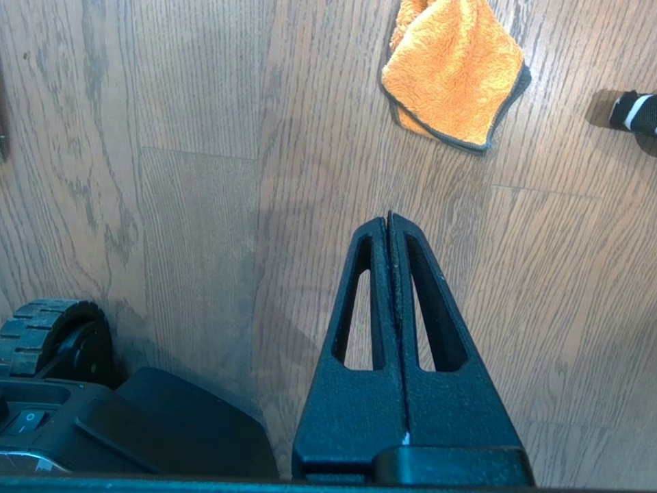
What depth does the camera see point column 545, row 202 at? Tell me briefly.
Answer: Point column 545, row 202 lies at roughly 0.461 meters from the camera.
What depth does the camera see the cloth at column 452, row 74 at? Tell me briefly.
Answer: The cloth at column 452, row 74 lies at roughly 0.390 meters from the camera.
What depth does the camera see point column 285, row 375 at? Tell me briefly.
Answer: Point column 285, row 375 lies at roughly 0.562 meters from the camera.
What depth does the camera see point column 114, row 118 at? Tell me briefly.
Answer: Point column 114, row 118 lies at roughly 0.466 meters from the camera.
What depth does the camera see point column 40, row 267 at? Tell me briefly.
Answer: Point column 40, row 267 lies at roughly 0.536 meters from the camera.
